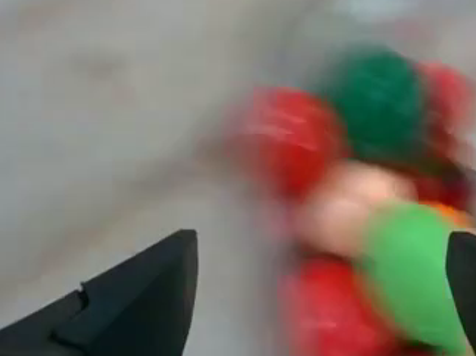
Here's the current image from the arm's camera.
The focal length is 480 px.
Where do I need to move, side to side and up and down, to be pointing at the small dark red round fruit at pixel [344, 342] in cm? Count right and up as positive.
(2.1, -10.6)
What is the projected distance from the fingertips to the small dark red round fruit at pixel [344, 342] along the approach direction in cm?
9.6
